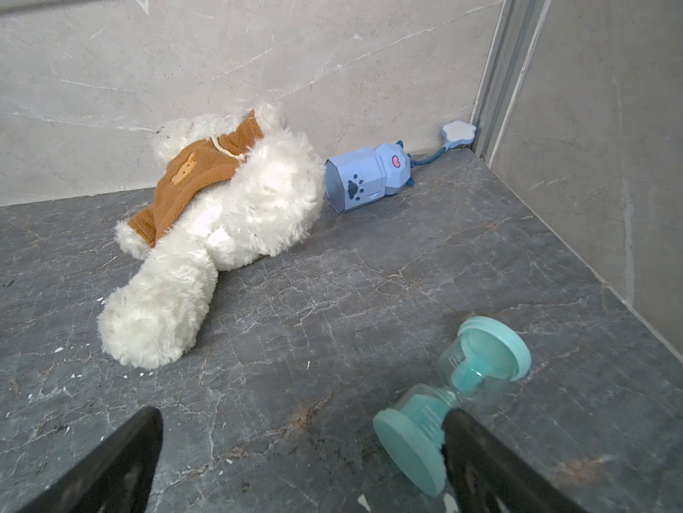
| the spot at column 264, row 193 z-depth | 16.6 cm. |
| straight-line distance the spot at column 60, row 124 to the spot at column 489, row 171 | 60.4 cm. |
| measured depth of the spot at column 483, row 126 | 45.3 cm. |
| nearest to cam (the spot at column 62, row 406|the spot at column 60, row 124) | The spot at column 62, row 406. |
| closer to viewer the spot at column 489, row 171 vs the spot at column 282, row 325 | The spot at column 282, row 325. |
| the spot at column 27, row 475 depth estimate | 16.7 cm. |
